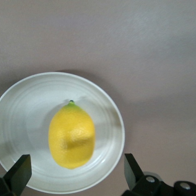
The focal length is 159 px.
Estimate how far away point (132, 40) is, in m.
0.224
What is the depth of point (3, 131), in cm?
23.9
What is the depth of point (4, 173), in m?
0.279
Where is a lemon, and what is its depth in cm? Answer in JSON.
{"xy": [72, 135], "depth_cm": 19.2}
